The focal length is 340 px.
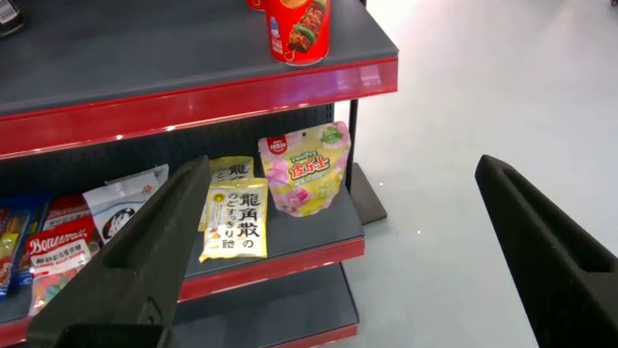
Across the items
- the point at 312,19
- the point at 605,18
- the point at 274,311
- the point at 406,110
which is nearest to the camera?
the point at 312,19

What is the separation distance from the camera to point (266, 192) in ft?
2.63

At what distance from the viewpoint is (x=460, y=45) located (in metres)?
2.20

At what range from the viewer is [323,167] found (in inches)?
27.59

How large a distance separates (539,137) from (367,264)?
1172mm

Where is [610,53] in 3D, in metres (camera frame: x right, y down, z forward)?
(1.922, -0.765, 2.193)

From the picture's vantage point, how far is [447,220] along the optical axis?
1436 millimetres

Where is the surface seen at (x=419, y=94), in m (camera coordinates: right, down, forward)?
(0.611, -0.437, 1.913)

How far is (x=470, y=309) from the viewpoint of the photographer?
3.969ft

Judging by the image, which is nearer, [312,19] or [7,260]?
[312,19]

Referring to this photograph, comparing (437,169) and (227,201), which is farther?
(437,169)

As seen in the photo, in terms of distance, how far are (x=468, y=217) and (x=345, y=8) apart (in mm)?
1211

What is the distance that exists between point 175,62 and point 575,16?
3.07 meters

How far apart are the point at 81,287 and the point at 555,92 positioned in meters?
2.43

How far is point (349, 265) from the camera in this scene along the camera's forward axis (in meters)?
1.30

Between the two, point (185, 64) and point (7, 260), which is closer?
point (185, 64)

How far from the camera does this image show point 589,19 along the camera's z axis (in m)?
2.44

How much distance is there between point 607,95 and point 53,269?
8.545 ft

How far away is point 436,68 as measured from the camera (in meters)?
2.06

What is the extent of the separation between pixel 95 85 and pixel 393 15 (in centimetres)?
238.8

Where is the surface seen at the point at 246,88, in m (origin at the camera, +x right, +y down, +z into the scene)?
(-0.067, -0.093, 0.381)

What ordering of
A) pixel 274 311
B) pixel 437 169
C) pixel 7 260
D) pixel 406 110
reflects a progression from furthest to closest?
pixel 406 110, pixel 437 169, pixel 274 311, pixel 7 260

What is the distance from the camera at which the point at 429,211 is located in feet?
4.81
